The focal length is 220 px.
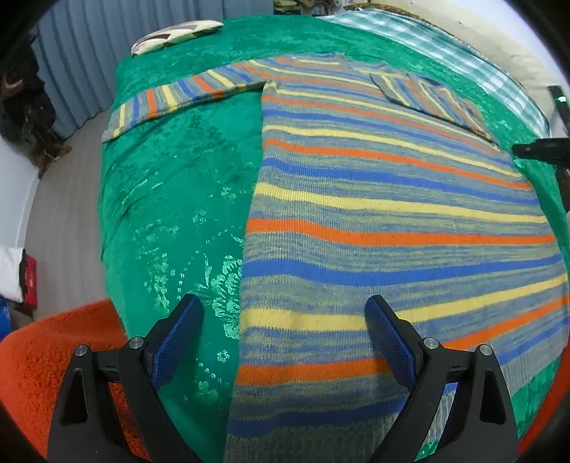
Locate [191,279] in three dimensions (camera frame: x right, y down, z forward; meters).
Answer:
(-0.053, 0.025, 0.118)

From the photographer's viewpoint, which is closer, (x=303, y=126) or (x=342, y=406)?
(x=342, y=406)

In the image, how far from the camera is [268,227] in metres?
0.12

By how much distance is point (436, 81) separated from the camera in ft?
0.91

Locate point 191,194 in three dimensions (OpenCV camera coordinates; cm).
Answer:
(-6.5, -3.0, 14.6)

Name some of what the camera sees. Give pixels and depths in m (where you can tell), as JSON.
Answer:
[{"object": "green plush bedspread", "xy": [171, 199], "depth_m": 0.144}, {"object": "grey pleated curtain", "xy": [78, 63]}, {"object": "orange fuzzy fabric", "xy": [53, 363]}, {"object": "striped knitted sweater", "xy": [374, 213], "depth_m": 0.134}, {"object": "flat cream pillow", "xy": [174, 36]}]

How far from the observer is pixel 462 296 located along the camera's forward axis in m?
0.10

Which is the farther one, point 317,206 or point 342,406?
point 317,206

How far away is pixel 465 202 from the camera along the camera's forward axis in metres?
0.14

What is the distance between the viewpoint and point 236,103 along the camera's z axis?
0.21 m

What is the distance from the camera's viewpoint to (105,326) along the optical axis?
8.31 inches

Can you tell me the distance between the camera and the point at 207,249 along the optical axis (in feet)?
0.42

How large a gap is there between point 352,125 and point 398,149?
0.05 meters

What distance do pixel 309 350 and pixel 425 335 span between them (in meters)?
0.07

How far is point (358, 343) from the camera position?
0.10 metres

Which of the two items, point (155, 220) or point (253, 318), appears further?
point (155, 220)

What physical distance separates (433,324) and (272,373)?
9.2cm

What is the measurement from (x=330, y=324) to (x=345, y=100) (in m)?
0.23
